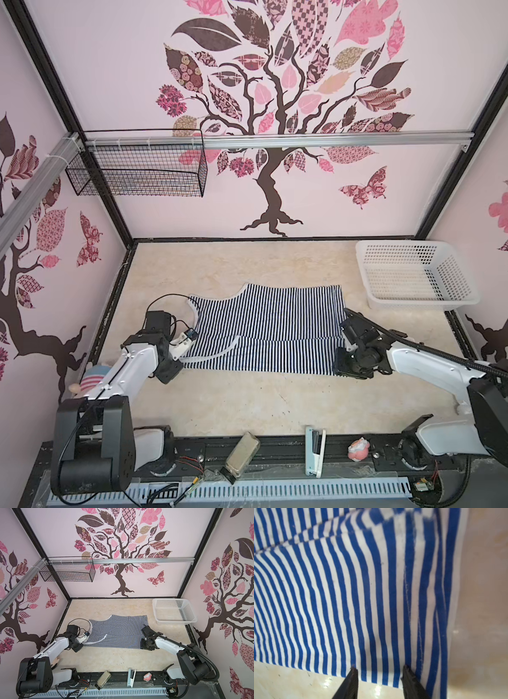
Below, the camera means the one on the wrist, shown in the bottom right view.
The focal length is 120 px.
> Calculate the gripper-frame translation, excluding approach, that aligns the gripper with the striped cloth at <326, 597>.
Left: 4.2 centimeters / up: 5.1 centimeters
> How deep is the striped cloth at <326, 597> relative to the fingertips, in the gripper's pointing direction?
2.7 centimeters
